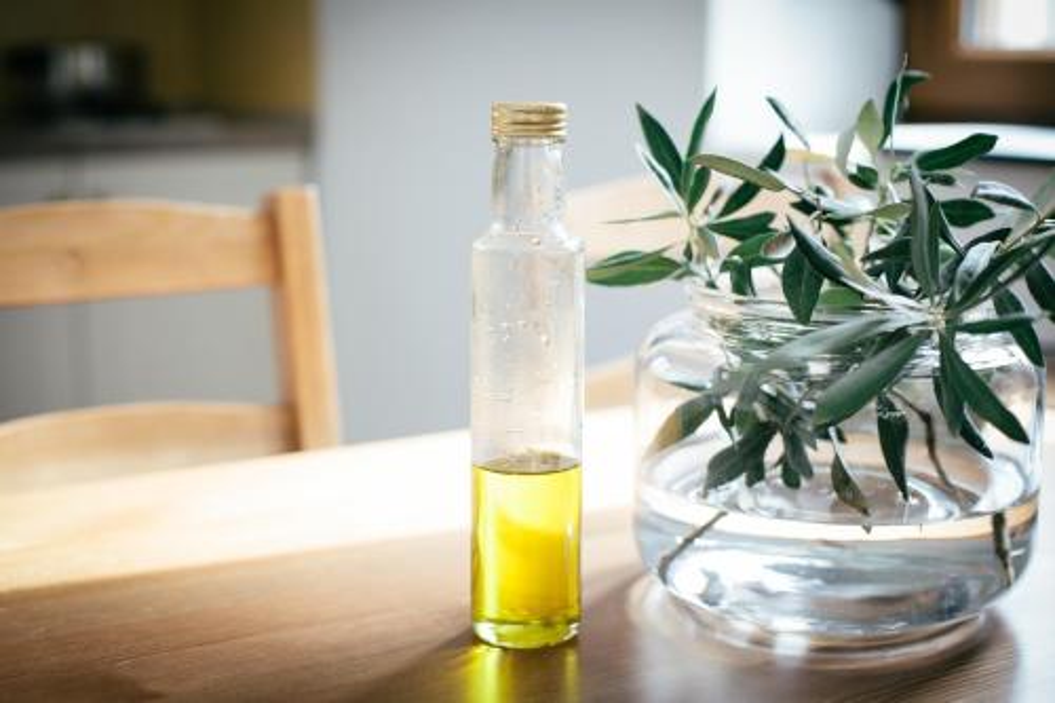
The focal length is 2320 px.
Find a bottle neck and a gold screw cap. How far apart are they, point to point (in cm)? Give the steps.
Bottle neck: at (528, 182), depth ≈ 100.3 cm
Gold screw cap: at (528, 119), depth ≈ 98.2 cm
Difference in the image plane ≈ 2.5 cm
Depth difference = 100.3 − 98.2 = 2.1 cm
Total distance = √(difference in the image plane² + depth difference²) = √(2.5² + 2.1²) = 3.3 cm
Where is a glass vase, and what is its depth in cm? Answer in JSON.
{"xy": [809, 528], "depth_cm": 101.8}
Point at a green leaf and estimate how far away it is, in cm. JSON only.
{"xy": [925, 237], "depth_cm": 98.7}
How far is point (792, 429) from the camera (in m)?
1.016
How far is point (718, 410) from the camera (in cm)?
103.7
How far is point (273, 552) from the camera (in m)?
1.181
